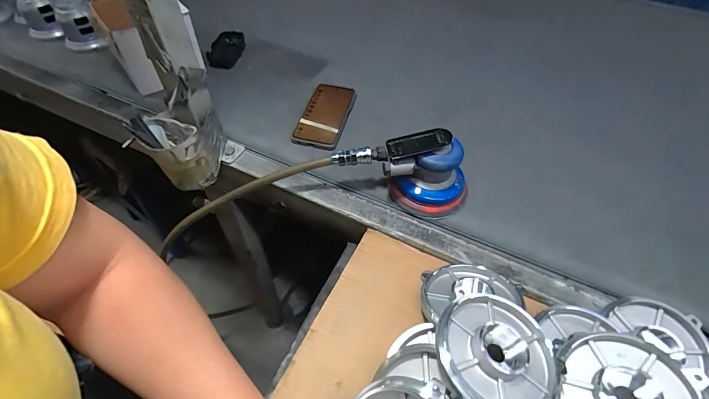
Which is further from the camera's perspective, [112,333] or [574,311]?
[574,311]

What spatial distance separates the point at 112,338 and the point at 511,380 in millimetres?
320

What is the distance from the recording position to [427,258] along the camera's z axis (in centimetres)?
46.9

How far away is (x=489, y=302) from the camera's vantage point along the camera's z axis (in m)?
0.363

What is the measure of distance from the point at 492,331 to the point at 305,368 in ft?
0.646

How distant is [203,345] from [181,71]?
1.150 feet

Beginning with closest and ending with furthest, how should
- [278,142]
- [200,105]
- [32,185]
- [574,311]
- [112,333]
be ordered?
[32,185] → [112,333] → [574,311] → [200,105] → [278,142]

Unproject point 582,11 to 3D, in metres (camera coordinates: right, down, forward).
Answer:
(0.458, -0.376, 0.714)

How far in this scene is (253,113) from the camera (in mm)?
654

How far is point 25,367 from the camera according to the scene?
0.146m

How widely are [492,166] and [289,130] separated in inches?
14.08

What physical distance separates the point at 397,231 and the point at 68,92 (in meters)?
0.666

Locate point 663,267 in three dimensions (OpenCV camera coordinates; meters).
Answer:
(0.454, 0.099, 0.522)

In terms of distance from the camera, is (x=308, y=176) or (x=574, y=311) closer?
(x=574, y=311)

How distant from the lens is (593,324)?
39.4 centimetres

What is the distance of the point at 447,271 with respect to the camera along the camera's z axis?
1.460ft

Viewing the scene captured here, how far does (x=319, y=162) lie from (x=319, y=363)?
25.4cm

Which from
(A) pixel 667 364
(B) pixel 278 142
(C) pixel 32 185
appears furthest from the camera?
(B) pixel 278 142

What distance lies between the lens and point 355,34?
1028mm

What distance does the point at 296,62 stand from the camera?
2.487 feet

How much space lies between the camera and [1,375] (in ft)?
0.446

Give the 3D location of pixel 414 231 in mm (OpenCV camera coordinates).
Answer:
(82, 44, 490)

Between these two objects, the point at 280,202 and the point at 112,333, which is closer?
the point at 112,333
